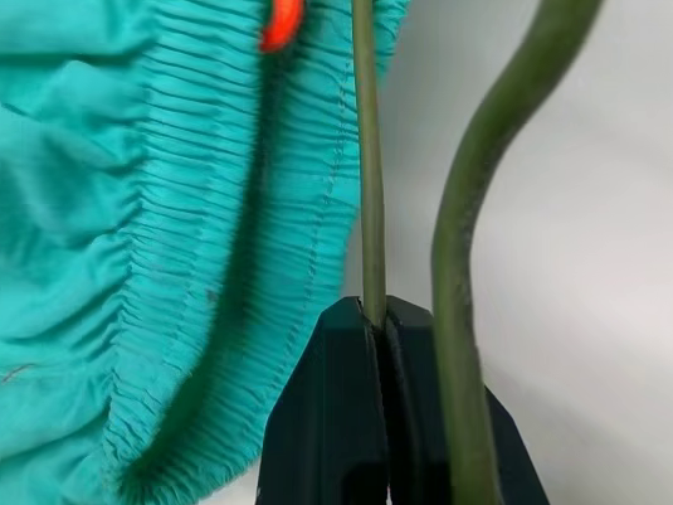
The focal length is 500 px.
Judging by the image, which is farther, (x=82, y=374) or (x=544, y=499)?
(x=82, y=374)

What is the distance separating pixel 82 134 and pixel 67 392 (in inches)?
2.05

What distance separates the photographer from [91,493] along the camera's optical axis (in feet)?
0.339

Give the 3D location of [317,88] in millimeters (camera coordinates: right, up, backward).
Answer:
(-4, 30, -93)

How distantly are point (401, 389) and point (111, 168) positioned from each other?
0.068m

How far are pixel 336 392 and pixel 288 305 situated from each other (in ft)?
0.125

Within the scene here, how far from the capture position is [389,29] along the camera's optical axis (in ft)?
0.277

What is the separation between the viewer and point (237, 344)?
0.098 metres

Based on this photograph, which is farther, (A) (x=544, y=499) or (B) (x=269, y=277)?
(B) (x=269, y=277)

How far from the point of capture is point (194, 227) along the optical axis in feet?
0.313

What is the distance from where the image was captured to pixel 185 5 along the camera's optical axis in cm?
8.2

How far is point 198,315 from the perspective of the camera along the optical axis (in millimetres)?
94

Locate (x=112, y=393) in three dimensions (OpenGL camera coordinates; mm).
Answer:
(-44, -28, -95)

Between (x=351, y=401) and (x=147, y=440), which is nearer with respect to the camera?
(x=351, y=401)

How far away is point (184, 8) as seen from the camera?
8.2 centimetres

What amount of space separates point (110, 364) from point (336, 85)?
0.228 feet

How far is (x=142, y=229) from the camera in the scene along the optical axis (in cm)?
9.2

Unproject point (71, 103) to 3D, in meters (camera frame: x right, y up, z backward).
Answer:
(-0.049, 0.028, -0.090)

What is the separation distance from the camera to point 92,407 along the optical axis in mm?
97

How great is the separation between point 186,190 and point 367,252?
0.037 metres

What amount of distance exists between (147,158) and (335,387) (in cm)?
5.7
